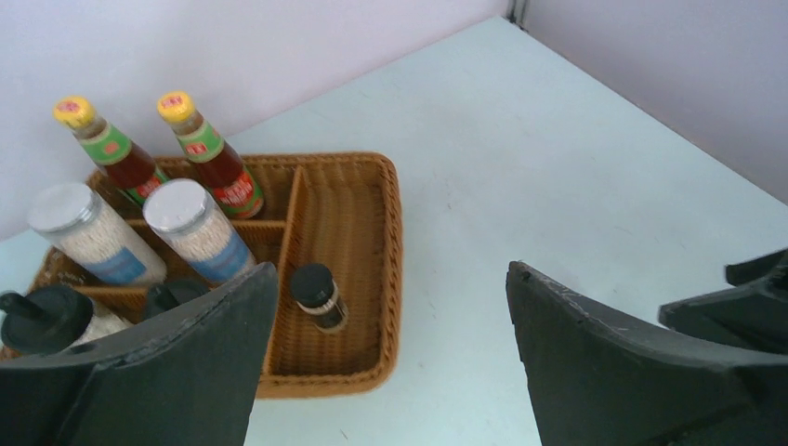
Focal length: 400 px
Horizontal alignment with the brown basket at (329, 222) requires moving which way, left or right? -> left
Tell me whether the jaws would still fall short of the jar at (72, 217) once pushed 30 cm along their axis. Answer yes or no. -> no
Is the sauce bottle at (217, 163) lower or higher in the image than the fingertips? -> higher
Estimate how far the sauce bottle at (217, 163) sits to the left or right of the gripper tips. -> 19.2 cm to the left
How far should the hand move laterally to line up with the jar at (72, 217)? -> 29.4 cm to the left
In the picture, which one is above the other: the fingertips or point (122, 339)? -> the fingertips
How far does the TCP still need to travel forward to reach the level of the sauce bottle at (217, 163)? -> 24.7 cm
